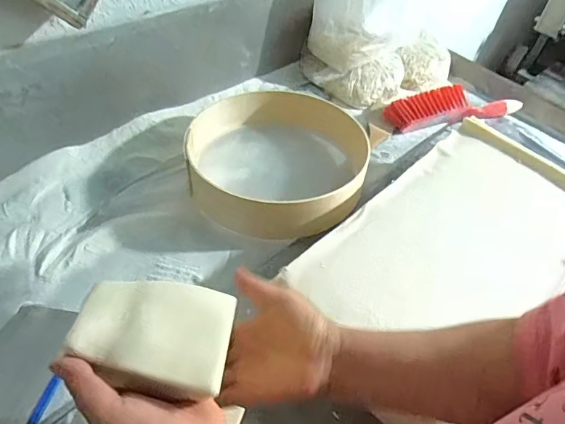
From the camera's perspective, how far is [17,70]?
1.964 feet

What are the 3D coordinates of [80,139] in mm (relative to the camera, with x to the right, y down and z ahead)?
(-339, -122, 736)

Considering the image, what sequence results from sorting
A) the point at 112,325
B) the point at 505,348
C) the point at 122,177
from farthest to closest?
the point at 122,177
the point at 505,348
the point at 112,325

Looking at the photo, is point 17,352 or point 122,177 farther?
point 122,177

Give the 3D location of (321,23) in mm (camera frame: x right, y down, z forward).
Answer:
(77, -375, 870)

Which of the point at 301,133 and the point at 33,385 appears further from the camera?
the point at 301,133

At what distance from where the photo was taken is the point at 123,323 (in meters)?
0.317

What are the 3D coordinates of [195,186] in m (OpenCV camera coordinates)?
(-0.129, -0.037, 0.649)

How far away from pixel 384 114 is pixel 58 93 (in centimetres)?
58.2

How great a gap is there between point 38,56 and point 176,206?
11.03 inches

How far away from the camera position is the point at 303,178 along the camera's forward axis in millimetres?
751

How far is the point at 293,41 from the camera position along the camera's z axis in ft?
3.121

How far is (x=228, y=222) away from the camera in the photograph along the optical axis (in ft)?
2.105

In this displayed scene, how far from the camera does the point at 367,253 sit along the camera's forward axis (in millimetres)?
553

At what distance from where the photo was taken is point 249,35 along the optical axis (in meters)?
0.884

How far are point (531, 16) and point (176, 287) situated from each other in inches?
77.41

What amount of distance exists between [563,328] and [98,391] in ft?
1.081

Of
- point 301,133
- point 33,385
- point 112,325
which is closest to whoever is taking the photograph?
point 112,325

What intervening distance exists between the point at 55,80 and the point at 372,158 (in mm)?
541

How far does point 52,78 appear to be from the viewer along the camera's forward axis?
64.3 centimetres

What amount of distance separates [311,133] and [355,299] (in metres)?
0.384

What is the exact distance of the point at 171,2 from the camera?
70.1cm

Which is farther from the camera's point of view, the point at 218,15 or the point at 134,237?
the point at 218,15
